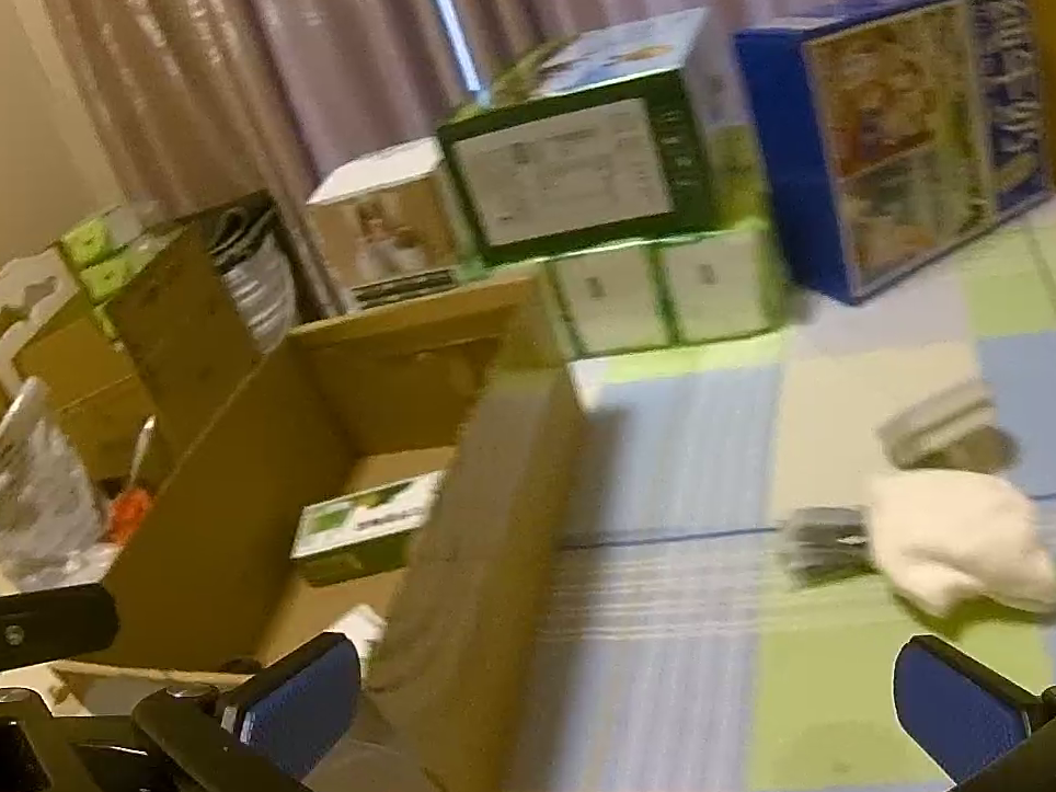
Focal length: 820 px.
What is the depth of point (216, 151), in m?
1.735
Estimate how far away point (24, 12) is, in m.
1.466
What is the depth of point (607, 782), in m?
0.377
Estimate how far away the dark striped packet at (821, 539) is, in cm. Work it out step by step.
True span ≈ 4.2 cm
Edges: (816, 507), (829, 580)
Span in the image = sqrt((829 - 816)^2 + (580 - 507)^2) = 74 px
Distance = focal length * true span / span in the image = 820 * 4.2 / 74 = 46.5 cm
